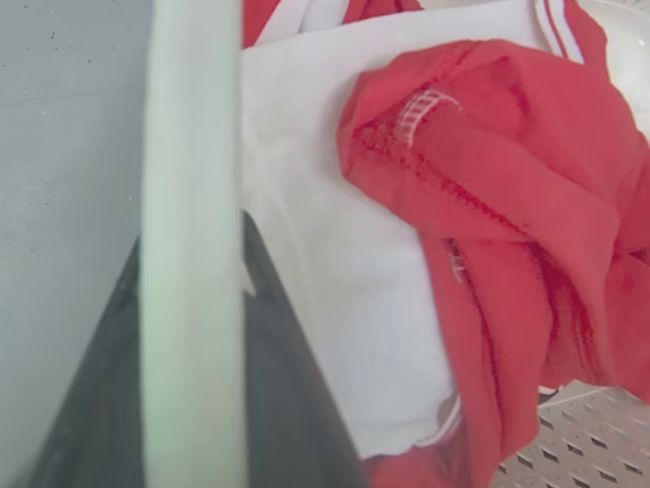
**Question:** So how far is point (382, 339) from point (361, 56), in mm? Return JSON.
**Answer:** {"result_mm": 94}

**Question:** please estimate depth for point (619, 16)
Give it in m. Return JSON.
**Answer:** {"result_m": 0.291}

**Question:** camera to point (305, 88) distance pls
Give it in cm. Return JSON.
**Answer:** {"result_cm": 18.2}

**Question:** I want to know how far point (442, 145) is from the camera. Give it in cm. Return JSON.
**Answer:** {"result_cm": 17.5}

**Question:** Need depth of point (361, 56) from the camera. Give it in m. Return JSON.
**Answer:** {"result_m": 0.188}

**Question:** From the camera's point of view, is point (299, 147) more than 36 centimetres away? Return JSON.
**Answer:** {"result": false}

